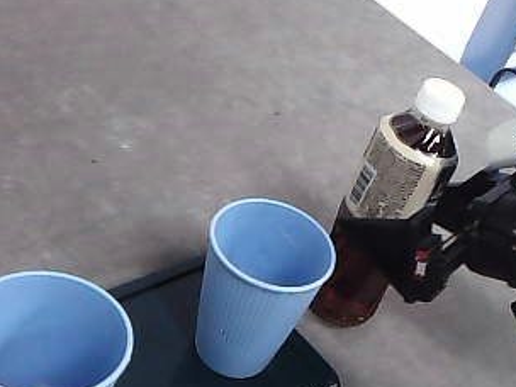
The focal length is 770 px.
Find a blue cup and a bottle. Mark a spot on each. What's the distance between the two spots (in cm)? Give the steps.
Blue cup: pixel (48, 335), depth ≈ 42.7 cm
Bottle: pixel (411, 157), depth ≈ 52.6 cm
Offset in the image plane ≈ 23.7 cm
Depth offset = 52.6 − 42.7 = 9.9 cm
Total distance = √(offset in the image plane² + depth offset²) = √(23.7² + 9.9²) = 25.7 cm
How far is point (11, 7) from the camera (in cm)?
77.9
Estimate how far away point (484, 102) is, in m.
1.028
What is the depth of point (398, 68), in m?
1.005
